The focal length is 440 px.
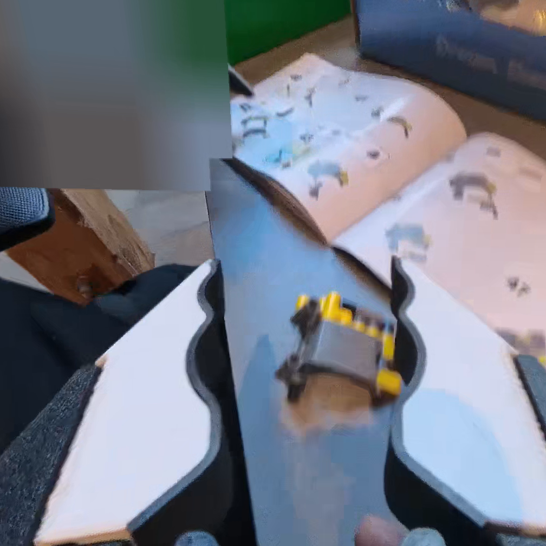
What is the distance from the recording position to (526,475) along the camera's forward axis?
63 millimetres

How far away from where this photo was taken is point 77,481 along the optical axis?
68 millimetres

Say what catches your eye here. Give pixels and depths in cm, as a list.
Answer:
- table [281,276]: 27.3 cm
- small grey-and-yellow brick assembly [345,344]: 21.0 cm

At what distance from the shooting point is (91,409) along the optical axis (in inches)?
3.21

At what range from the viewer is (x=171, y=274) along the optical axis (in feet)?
1.513

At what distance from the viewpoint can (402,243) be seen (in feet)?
0.813

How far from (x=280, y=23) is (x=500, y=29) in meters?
0.212

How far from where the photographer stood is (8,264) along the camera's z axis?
1.383 meters

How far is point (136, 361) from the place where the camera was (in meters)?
0.093

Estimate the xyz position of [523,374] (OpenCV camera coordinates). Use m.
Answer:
(0.051, 0.021, 0.083)

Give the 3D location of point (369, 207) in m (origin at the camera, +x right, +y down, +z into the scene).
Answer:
(0.065, -0.040, 0.283)

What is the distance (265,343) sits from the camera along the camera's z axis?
248mm
